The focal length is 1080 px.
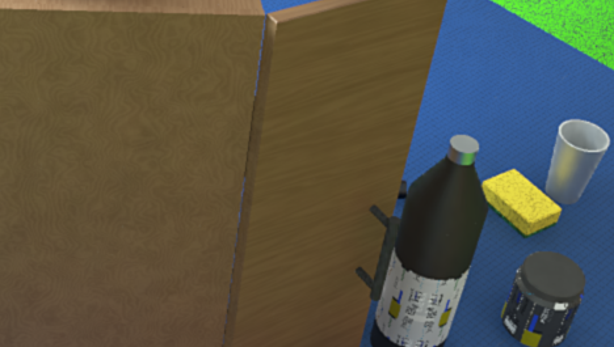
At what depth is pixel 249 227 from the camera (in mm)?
907

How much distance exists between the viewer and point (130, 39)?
2.544 feet

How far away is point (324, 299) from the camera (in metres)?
1.05

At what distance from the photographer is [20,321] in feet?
3.12

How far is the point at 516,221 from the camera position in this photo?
4.870ft

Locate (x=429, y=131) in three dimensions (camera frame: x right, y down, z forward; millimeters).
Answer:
(185, -63, 1639)

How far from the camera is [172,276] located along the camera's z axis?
94.3 centimetres

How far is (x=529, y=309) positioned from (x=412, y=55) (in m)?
0.51

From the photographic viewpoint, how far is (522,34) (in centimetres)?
189.0

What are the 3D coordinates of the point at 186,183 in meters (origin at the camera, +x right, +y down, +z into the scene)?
(-0.097, 0.008, 0.875)

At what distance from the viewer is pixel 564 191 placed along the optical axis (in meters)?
1.53

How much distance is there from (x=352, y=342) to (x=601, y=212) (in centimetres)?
56.7

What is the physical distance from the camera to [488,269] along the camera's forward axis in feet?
4.68

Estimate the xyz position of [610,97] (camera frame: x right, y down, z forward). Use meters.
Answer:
(0.496, -0.124, 1.776)
